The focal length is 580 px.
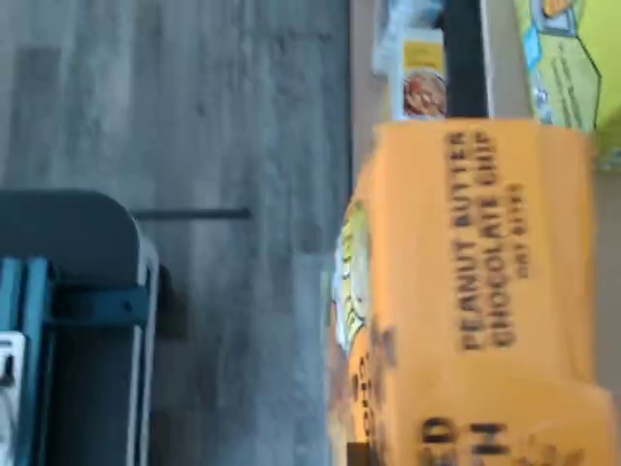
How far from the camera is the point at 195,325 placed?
0.955 m

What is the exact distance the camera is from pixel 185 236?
99.4 cm

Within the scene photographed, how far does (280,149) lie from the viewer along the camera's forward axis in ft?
3.404

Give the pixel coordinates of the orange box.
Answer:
[475, 301]

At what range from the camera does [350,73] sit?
1.025 m

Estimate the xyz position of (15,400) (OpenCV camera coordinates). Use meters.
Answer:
(-0.278, 0.143, 0.539)

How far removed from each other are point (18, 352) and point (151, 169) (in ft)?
1.726

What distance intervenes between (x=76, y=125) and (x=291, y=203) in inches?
16.11

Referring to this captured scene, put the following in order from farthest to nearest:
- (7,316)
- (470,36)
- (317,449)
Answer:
1. (317,449)
2. (7,316)
3. (470,36)

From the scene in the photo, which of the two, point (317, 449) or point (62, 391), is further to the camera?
point (317, 449)

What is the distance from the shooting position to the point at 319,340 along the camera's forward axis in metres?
0.951

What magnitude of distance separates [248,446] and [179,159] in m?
0.495

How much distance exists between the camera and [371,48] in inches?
39.88

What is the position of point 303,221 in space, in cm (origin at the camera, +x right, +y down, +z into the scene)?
(-2.7, -3.8, 100.4)

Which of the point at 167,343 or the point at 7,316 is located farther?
the point at 167,343

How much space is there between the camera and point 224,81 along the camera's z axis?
107.1 centimetres

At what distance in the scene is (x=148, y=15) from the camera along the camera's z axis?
1107 mm

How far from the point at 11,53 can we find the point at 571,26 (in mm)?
1104
